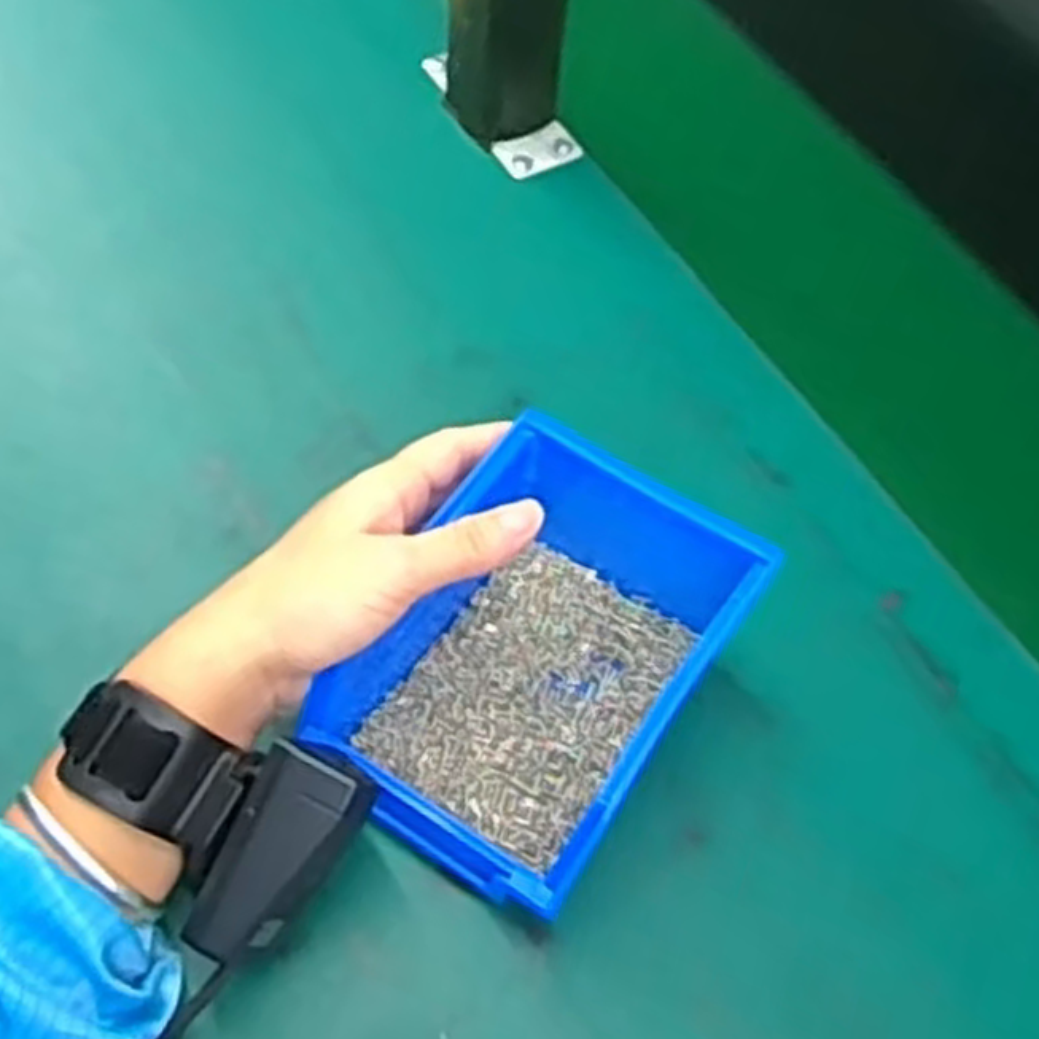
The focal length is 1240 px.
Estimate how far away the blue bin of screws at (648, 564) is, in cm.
44.1
